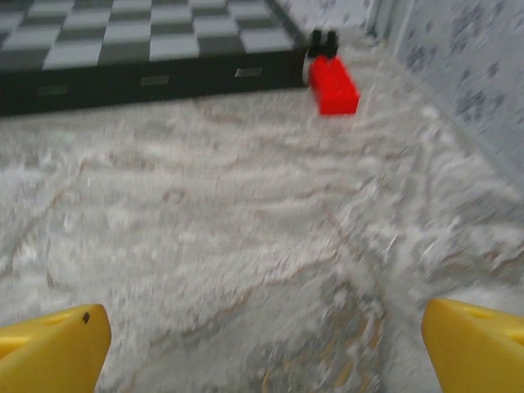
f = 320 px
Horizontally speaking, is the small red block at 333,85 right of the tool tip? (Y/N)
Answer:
Y.
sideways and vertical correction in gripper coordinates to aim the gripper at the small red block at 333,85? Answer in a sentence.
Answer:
The alignment correction needed for the small red block at 333,85 in the tool frame is 6.0 centimetres right and 4.2 centimetres up.
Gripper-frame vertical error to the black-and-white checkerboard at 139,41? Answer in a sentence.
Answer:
The up/down offset of the black-and-white checkerboard at 139,41 from the tool axis, in the gripper's frame, is 7.7 centimetres up.
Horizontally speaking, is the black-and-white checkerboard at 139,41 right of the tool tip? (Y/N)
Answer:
N.
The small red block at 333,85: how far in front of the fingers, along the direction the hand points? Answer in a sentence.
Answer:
The axial distance from the jaws to the small red block at 333,85 is 21.8 centimetres.
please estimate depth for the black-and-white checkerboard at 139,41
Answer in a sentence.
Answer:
From the viewpoint of this photo, the black-and-white checkerboard at 139,41 is 27.6 centimetres away.
